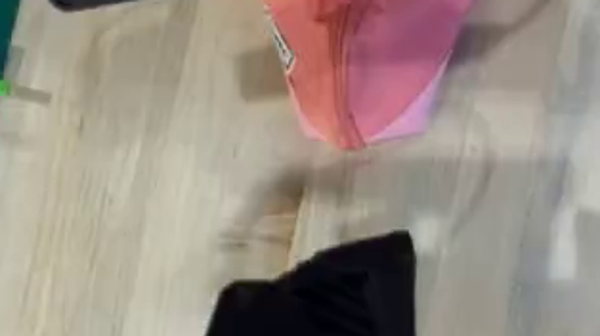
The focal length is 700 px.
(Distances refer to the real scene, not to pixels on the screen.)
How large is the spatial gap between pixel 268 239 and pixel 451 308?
0.121m

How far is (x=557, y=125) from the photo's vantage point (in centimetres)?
41.1

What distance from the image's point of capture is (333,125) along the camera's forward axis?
1.161 ft

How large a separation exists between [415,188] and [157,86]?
17.3 cm

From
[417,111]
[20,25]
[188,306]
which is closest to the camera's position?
[417,111]

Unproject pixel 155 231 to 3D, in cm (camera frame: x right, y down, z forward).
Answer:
(-8.8, 4.0, 44.9)

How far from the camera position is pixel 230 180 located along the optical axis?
17.47 inches

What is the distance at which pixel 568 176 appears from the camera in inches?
16.02

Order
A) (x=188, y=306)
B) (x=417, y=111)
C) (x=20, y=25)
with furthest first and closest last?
(x=20, y=25) → (x=188, y=306) → (x=417, y=111)

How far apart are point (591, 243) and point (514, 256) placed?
0.156 feet

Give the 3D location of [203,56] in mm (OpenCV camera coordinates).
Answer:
(-58, -69, 453)

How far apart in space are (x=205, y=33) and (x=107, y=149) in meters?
0.095

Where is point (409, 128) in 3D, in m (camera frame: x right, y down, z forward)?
(0.066, -0.024, 0.413)

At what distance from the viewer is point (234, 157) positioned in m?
0.444

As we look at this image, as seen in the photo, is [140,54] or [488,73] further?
[140,54]

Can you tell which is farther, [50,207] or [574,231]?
[50,207]

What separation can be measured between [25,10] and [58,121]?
7.3 cm

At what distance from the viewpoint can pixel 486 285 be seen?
16.16 inches

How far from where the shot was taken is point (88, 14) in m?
0.468

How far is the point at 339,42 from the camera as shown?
0.351 m

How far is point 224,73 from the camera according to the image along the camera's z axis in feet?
1.476

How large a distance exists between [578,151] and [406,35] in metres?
0.135

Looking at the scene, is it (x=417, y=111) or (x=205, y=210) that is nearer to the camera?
(x=417, y=111)
